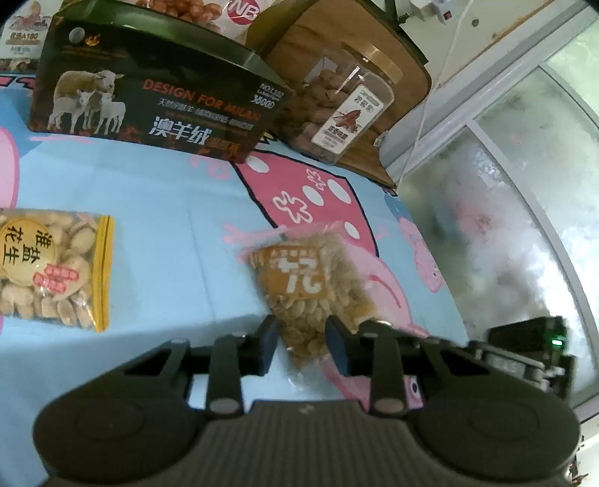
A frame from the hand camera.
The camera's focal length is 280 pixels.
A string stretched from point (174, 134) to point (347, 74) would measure 21.4 cm.
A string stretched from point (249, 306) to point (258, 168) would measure 15.1 cm.
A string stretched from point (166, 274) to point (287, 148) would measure 24.7 cm.
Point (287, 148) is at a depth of 33.1 cm.
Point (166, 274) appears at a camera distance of 13.8 cm.
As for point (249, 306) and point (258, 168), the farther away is point (258, 168).
